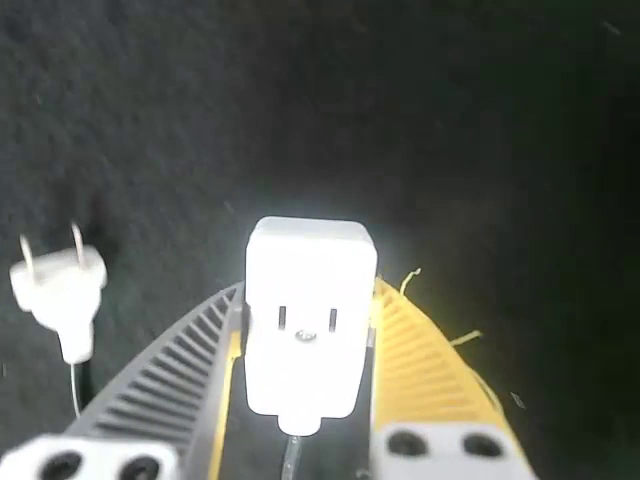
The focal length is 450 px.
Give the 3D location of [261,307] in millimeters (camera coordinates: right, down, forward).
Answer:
(-12, 19, 115)

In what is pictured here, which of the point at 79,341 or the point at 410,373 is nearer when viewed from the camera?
the point at 410,373

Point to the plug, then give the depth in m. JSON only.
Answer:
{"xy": [59, 285], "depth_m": 0.140}

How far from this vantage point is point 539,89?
125 mm

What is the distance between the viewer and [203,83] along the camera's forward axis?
0.126m

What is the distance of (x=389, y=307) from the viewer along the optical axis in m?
0.117

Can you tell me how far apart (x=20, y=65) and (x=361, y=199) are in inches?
4.04

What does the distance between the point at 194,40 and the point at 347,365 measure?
9.5cm

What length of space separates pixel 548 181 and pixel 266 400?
0.103 meters

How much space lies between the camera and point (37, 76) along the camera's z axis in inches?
4.97

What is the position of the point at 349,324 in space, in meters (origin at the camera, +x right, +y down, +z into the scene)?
(0.010, 0.023, 0.116)

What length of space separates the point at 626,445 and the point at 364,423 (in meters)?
0.101

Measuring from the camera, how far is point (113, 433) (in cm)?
7.8

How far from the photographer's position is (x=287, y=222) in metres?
0.117

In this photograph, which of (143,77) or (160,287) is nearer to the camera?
(143,77)

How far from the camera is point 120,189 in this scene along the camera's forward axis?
138mm

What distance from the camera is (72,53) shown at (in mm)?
124

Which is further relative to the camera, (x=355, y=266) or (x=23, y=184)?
(x=23, y=184)

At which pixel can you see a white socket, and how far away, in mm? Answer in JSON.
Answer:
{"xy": [305, 350], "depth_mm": 118}
